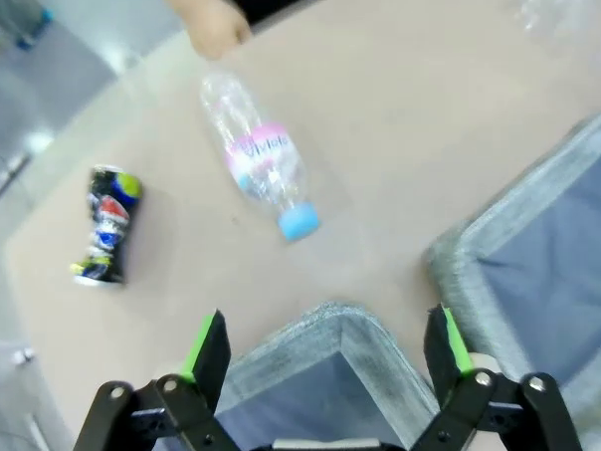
In the real scene, point (179, 409) and point (384, 7) are separated by 16.1 inches, point to point.
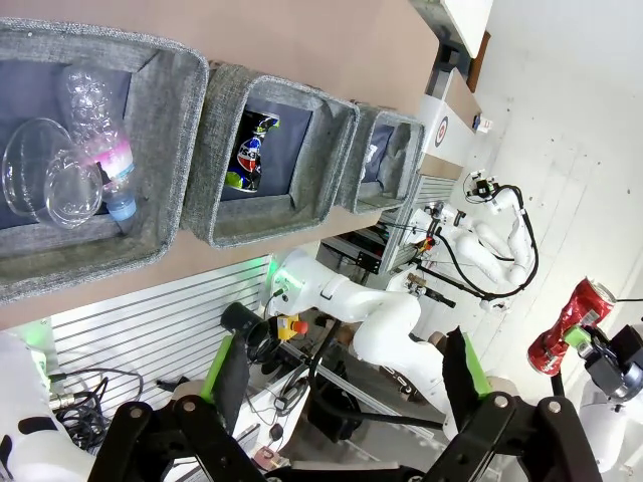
In the real scene, point (399, 257) and point (200, 39) are separated by 74.1 inches, point to point.
